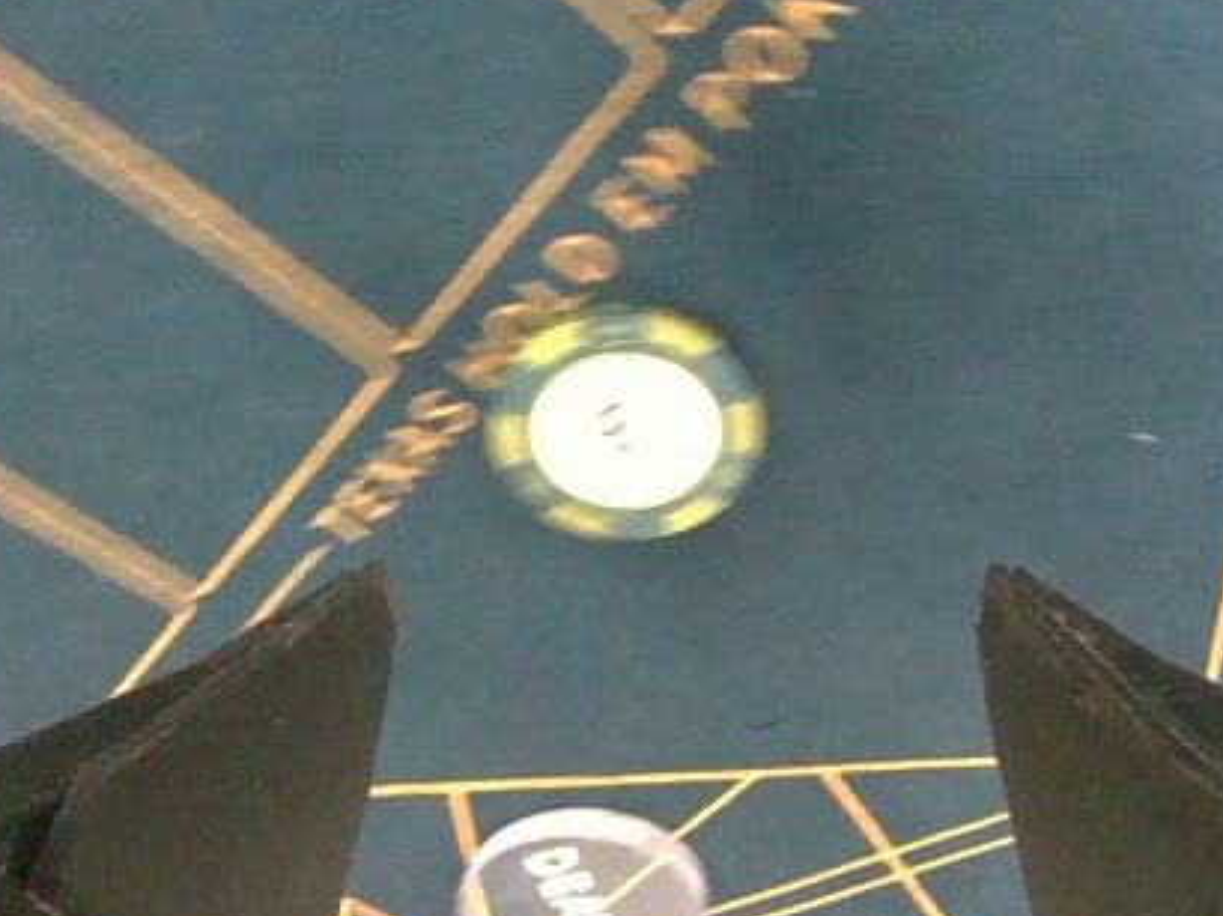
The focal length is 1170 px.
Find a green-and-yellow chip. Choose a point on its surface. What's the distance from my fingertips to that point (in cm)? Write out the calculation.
Where the fingertips would meet: at (685, 597), depth ≈ 14.9 cm
Green-and-yellow chip: at (624, 428), depth ≈ 18.3 cm
Forward = object depth − fingertip depth = 18.3 − 14.9 = 3.4 cm
Right of the fingertips ≈ -1.1 cm
Down from the fingertips ≈ -2.2 cm
Straight-line distance = √(forward² + right² + down²) = √(3.4² + (-1.1)² + (-2.2)²) = 4.2 cm
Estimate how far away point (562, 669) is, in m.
0.213
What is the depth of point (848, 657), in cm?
21.3
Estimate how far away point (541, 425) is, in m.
0.184
